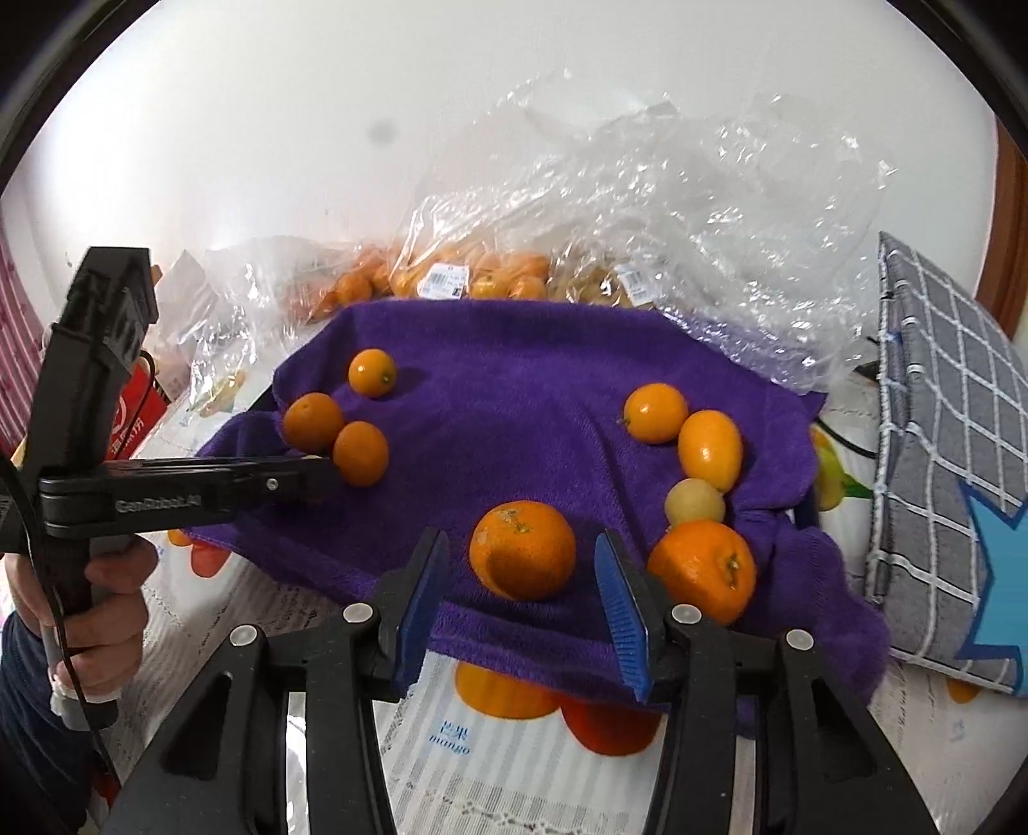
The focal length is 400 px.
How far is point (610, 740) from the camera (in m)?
0.113
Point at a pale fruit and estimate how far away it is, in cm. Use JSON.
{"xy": [696, 501], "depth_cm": 15.0}
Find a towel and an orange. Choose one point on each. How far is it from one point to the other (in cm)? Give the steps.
Towel: pixel (514, 399), depth ≈ 24.2 cm
Orange: pixel (522, 551), depth ≈ 13.7 cm
Offset across the image ≈ 6.4 cm
Depth offset = 24.2 - 13.7 = 10.5 cm
Total distance = sqrt(offset across the image^2 + depth offset^2) = sqrt(6.4^2 + 10.5^2) = 12.3 cm
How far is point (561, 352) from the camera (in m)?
0.261
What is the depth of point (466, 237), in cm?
34.2
